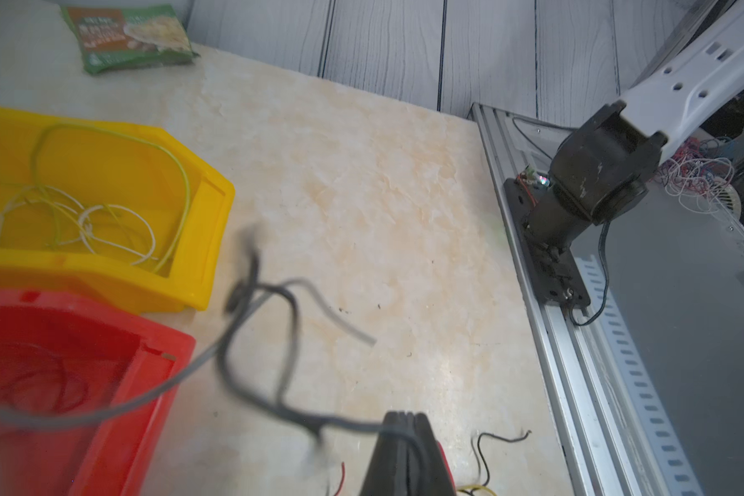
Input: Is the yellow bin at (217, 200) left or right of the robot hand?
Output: That's left.
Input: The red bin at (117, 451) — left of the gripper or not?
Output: yep
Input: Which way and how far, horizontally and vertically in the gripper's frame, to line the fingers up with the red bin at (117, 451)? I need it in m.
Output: To center the red bin at (117, 451) on the tool axis, the gripper moves 0.142 m to the left and 0.056 m down.
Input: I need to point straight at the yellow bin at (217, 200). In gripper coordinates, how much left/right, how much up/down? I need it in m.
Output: Go 0.149 m to the left and 0.026 m up.
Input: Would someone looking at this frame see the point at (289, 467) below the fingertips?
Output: Yep.
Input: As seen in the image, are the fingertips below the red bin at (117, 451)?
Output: Nope.
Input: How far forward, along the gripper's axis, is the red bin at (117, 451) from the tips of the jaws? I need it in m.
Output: That'd be 0.023 m.
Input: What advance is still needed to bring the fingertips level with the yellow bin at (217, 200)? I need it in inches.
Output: 6.5 in from the fingertips.
